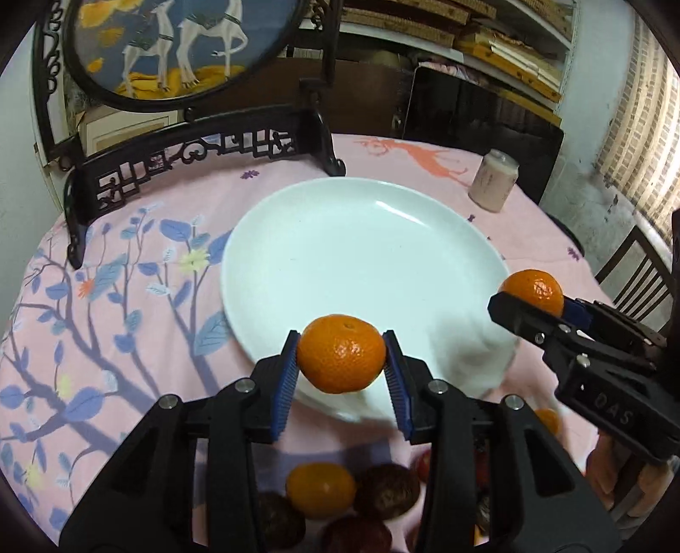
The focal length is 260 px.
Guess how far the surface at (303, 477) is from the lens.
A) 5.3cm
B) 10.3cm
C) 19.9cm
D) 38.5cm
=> B
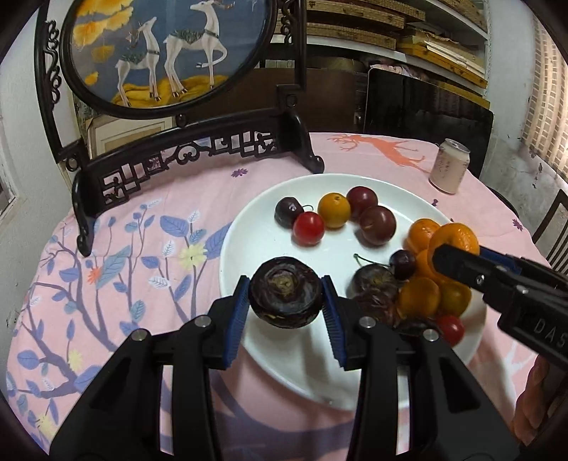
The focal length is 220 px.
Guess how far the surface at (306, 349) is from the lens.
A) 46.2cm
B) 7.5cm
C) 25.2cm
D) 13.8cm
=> D
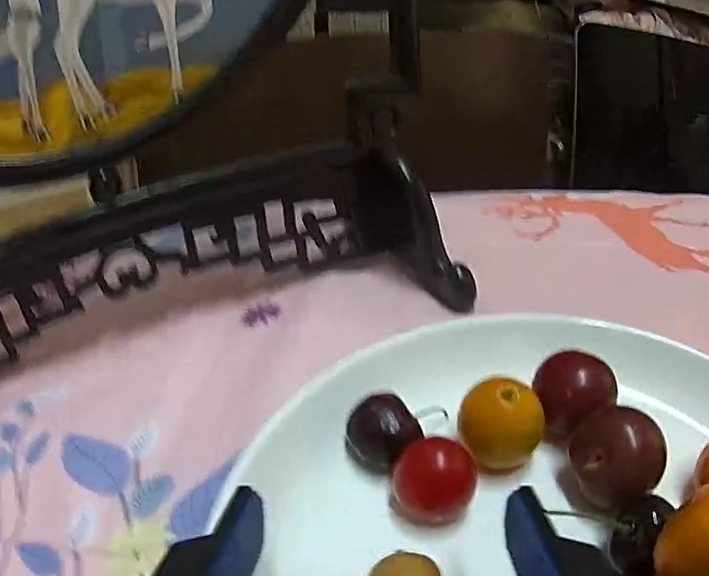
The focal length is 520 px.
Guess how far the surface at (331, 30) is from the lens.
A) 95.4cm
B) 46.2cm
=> A
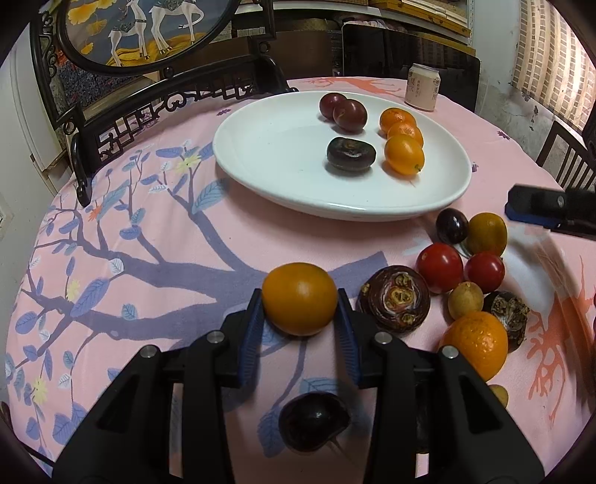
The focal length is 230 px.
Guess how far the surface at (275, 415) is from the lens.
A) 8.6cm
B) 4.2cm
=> A
